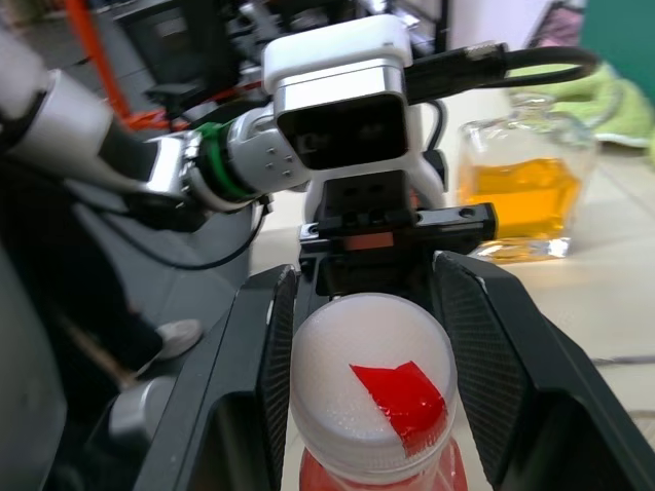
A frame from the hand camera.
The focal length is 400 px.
The point at column 329, row 140 appears at a camera distance of 130 mm.
Between the point at column 67, row 115 and the point at column 553, row 229, the object deeper in the scene is the point at column 553, row 229.
Of the point at column 430, row 453 and the point at column 115, row 155, the more distant from the viewpoint is the point at column 115, row 155.
The point at column 337, row 171 sits 155 mm from the camera.
Taking depth into account, the point at column 115, row 155 and the point at column 553, row 229 are 338 mm apart.
